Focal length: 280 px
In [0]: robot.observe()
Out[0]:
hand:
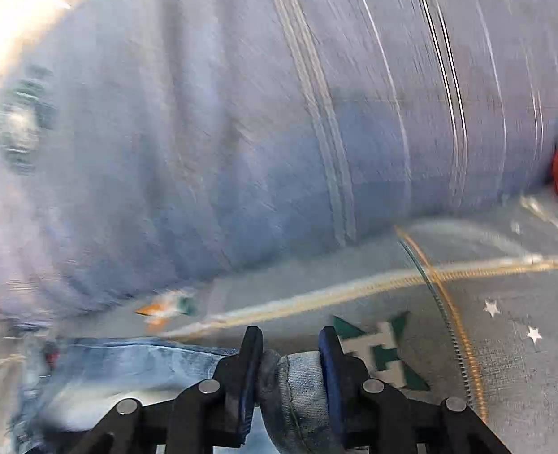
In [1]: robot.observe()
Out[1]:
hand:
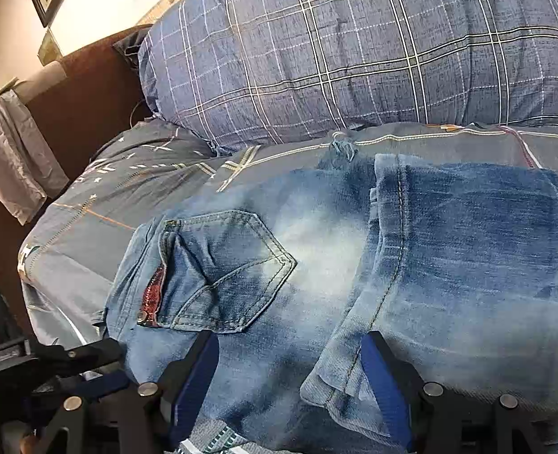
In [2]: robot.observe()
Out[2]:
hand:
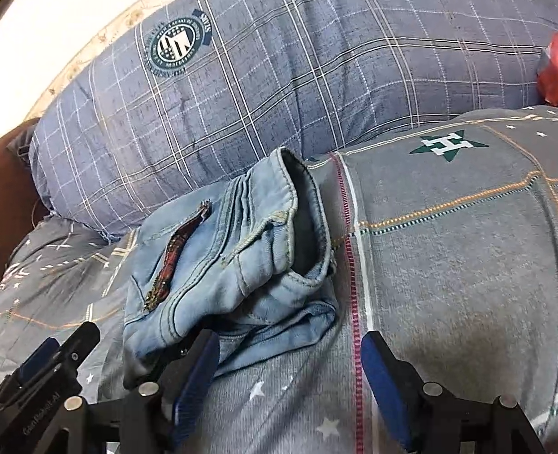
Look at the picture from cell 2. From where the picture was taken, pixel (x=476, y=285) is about 17 cm away.
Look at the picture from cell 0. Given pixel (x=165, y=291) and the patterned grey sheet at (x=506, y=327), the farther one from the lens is pixel (x=165, y=291).
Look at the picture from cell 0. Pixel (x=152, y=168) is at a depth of 30 cm.
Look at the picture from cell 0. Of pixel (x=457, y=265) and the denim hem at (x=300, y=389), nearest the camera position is the denim hem at (x=300, y=389).
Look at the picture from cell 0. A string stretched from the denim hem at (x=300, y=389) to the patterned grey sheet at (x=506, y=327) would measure 24 cm.
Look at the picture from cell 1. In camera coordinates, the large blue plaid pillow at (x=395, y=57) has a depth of 36 cm.
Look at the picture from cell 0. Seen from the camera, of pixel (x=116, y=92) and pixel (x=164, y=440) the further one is pixel (x=116, y=92).
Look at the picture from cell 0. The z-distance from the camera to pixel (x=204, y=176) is 31 cm.
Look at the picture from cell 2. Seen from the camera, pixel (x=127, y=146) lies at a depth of 52 cm.
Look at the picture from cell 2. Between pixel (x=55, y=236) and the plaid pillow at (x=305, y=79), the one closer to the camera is the plaid pillow at (x=305, y=79).
